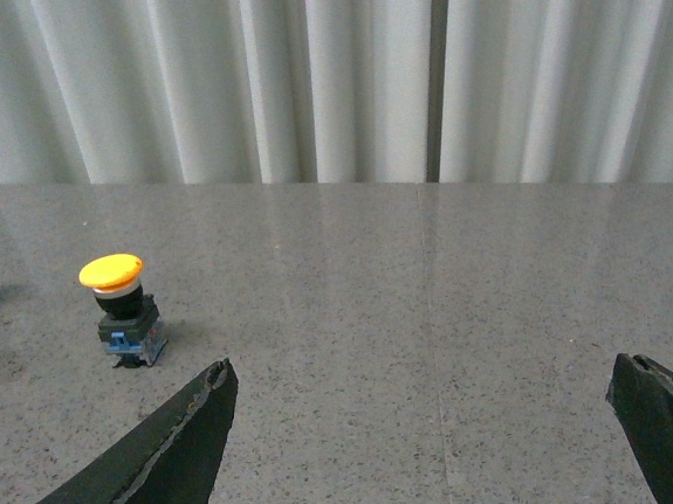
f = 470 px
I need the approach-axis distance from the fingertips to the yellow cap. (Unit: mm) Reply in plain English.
In the pointing direction, the distance still to close between the jaws and the yellow cap is 187 millimetres.
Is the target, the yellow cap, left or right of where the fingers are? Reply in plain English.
To bring the tool in line with the yellow cap, nudge it left.
